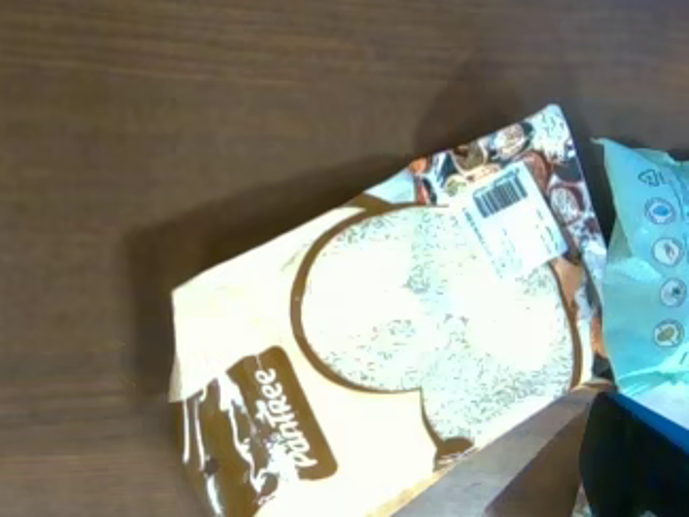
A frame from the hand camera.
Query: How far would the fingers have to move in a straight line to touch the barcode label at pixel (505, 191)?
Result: About 270 mm
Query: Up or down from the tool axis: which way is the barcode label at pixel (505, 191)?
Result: Down
